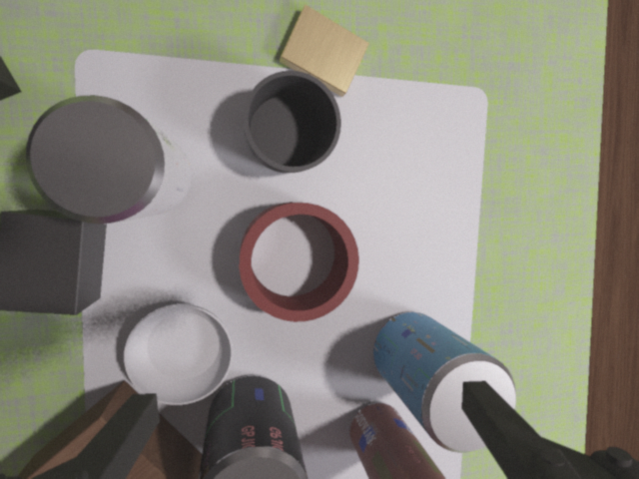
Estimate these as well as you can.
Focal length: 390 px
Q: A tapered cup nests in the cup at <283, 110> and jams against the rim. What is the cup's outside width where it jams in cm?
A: 6
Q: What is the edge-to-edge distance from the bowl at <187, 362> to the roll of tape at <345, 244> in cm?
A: 3
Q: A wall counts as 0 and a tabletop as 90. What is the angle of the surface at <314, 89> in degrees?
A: 2
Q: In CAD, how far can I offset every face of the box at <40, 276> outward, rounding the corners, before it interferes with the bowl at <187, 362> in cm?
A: 4
